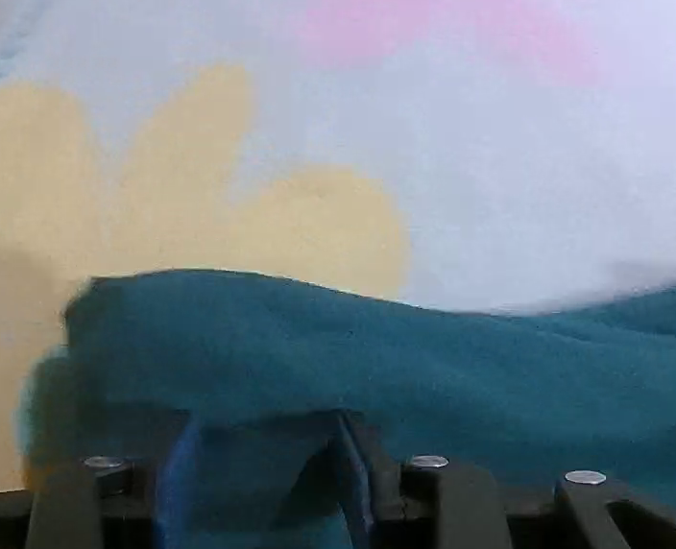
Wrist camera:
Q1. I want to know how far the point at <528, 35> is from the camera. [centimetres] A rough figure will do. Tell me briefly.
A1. The depth of the point at <528, 35> is 40 centimeters.

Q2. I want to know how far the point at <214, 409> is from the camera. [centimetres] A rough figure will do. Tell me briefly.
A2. The depth of the point at <214, 409> is 16 centimeters.

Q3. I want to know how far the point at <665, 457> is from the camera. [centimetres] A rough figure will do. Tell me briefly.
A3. The depth of the point at <665, 457> is 17 centimeters.

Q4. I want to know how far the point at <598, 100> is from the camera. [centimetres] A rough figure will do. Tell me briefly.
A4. The depth of the point at <598, 100> is 36 centimeters.

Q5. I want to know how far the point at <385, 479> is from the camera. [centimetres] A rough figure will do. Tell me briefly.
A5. The depth of the point at <385, 479> is 11 centimeters.

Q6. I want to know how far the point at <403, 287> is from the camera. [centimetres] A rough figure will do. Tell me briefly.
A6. The depth of the point at <403, 287> is 27 centimeters.

